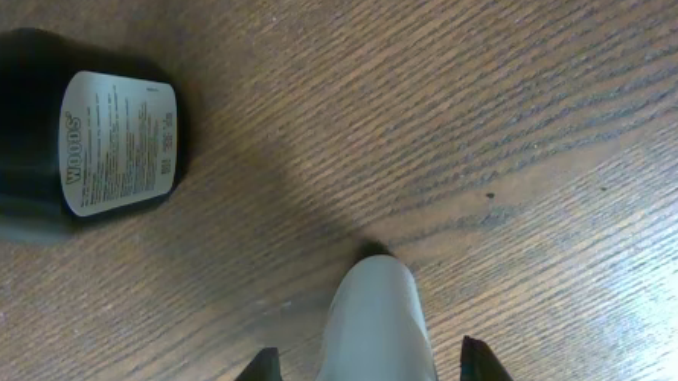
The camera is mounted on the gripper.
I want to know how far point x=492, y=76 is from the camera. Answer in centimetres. 15.6 centimetres
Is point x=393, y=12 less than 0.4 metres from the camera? Yep
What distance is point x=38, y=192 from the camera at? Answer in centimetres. 10.6 centimetres
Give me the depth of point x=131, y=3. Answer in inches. 6.7 inches
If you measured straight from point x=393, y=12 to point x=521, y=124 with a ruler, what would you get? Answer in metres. 0.054 metres
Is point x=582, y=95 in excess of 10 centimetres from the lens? Yep
